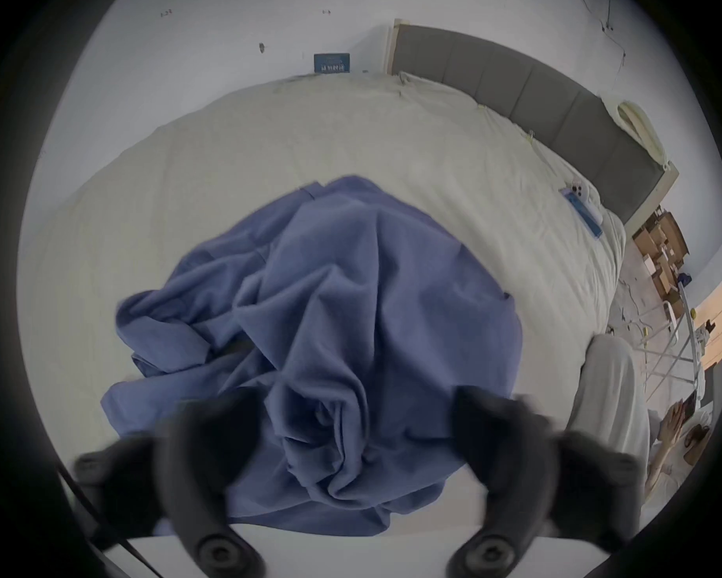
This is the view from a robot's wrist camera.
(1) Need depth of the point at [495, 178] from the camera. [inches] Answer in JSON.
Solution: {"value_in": 12.5}
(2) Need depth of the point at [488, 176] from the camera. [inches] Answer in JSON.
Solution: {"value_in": 12.4}
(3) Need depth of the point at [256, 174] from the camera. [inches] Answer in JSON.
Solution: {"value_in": 9.8}
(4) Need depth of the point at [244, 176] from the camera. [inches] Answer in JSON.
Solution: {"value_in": 9.7}
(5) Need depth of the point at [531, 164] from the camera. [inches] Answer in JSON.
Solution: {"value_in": 15.1}
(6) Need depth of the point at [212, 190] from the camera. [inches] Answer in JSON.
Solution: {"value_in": 9.1}
